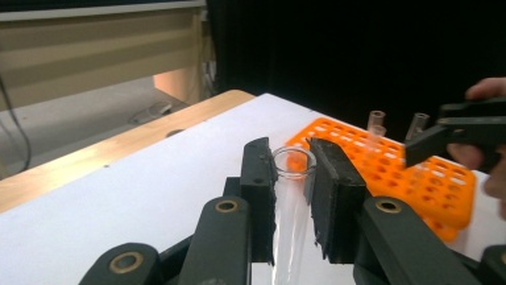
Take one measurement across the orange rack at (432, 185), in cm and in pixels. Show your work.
Real span: about 24.9 cm
Edge pixels: (317, 119), (470, 214)
Span in pixels = sqrt((470 - 317)^2 + (214 - 119)^2) = 180 px
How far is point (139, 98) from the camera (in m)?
2.098
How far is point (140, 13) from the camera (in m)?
1.454
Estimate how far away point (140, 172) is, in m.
0.419
